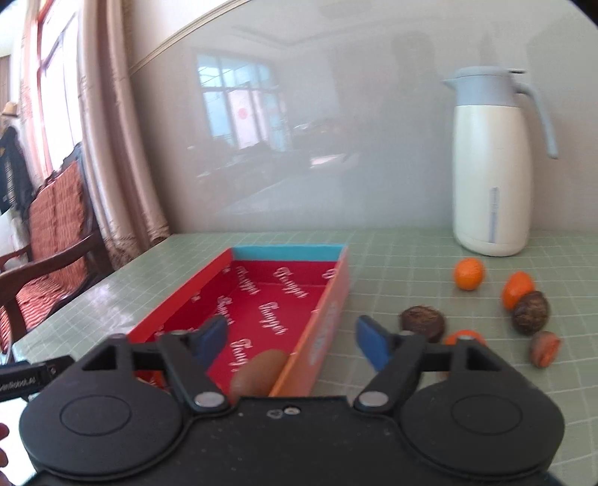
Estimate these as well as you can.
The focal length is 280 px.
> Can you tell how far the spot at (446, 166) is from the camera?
Around 417 millimeters.
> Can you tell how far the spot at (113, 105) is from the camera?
Around 591 millimeters.
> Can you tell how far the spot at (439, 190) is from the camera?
Around 440 millimeters.
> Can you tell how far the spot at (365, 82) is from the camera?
Around 414 millimeters.
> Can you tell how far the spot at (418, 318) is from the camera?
Around 230 millimeters.
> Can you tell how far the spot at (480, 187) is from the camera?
Around 304 millimeters.
